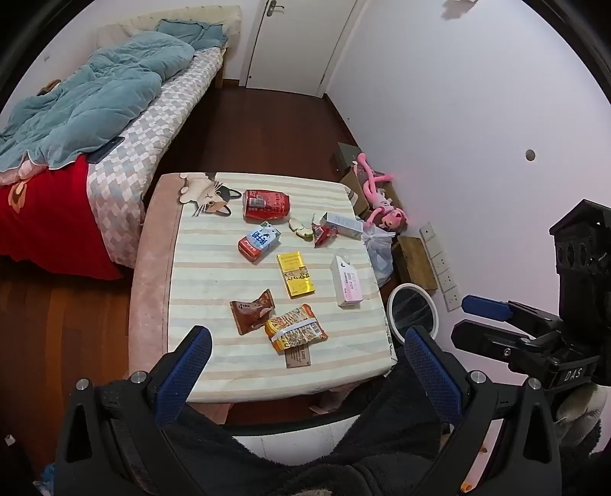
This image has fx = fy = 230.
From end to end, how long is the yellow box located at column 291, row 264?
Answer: I'd put the yellow box located at column 291, row 264 at 3.9 inches.
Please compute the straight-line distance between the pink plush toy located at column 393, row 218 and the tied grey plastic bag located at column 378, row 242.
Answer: Looks like 5.3 inches.
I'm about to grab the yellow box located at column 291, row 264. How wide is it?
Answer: 2.1 inches wide.
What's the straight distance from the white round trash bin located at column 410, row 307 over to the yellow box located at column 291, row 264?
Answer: 24.9 inches
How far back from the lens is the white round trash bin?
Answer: 35.4 inches, roughly.
